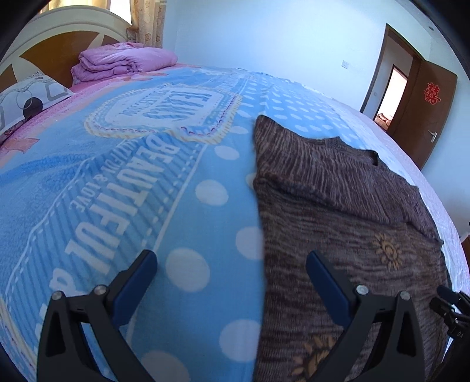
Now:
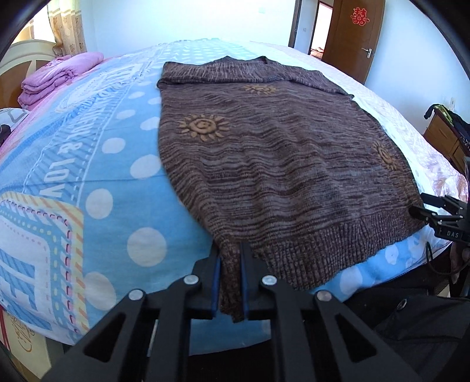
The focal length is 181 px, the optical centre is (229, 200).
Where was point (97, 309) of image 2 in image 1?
out of view
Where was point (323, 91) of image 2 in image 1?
[426, 238]
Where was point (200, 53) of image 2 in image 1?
[294, 106]
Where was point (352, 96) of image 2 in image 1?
[442, 244]
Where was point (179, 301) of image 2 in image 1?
on the gripper
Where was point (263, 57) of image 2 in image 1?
[375, 154]
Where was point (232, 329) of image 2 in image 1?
out of view
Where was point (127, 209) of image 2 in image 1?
out of view
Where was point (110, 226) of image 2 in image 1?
out of view
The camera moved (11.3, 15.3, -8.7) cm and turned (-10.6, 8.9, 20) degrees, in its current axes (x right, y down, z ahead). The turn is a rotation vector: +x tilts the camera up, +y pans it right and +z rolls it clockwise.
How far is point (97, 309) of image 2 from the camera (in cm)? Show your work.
Match in image 1: out of view, so can't triangulate
Depth by eye ≈ 8.6 cm
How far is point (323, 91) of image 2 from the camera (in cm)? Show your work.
Match in image 1: (426, 238)
Lens distortion: too large to triangulate
Depth by eye ≈ 30.5 cm
